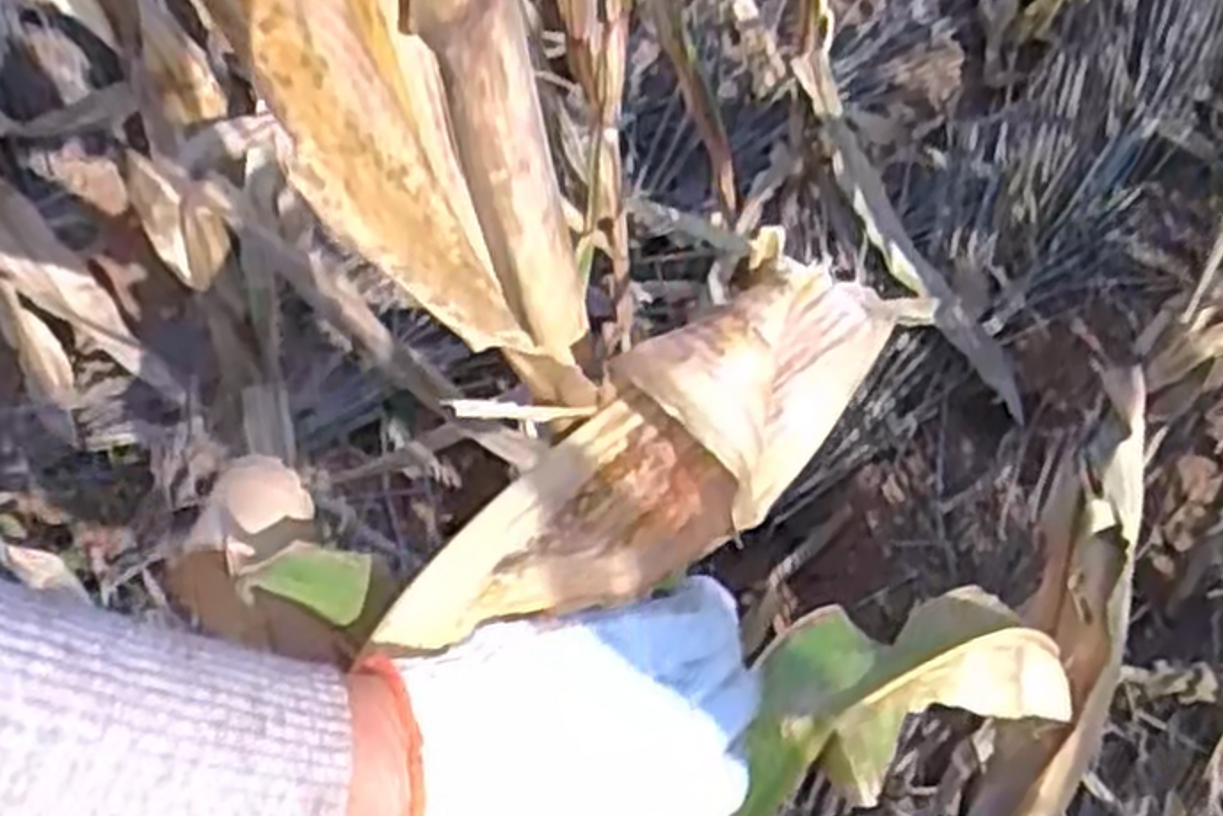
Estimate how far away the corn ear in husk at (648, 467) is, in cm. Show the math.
Edges: (783, 228), (395, 653)
Physical size ≈ 14.9 cm
Apparent size = √((783 − 395)² + (653 − 228)²) = 575 px
Focal length ≈ 1260 px
Distance = focal length × physical size ÷ apparent size = 1260 × 14.9 ÷ 575 = 32.7 cm
